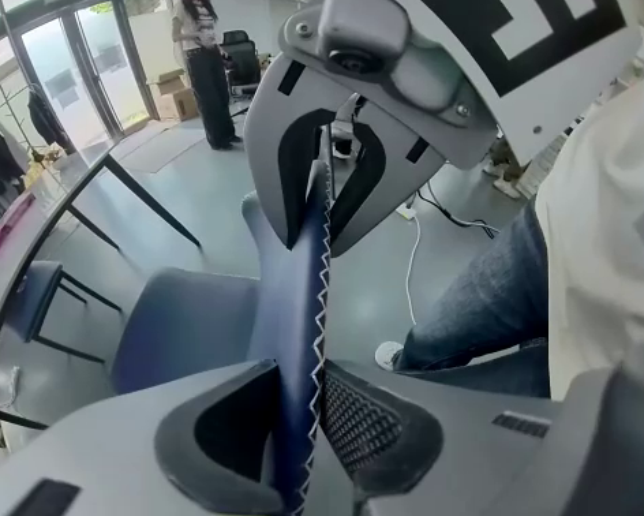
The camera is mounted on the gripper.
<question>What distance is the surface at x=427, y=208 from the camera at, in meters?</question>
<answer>1.377 meters</answer>
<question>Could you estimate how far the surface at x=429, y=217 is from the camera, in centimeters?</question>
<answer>131.8 centimeters</answer>
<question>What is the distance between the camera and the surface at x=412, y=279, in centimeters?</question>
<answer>104.5 centimeters</answer>
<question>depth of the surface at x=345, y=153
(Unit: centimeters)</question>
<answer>163.9 centimeters</answer>
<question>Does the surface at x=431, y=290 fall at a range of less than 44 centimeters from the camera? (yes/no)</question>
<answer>no</answer>
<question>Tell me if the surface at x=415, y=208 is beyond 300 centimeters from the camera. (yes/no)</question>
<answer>no</answer>
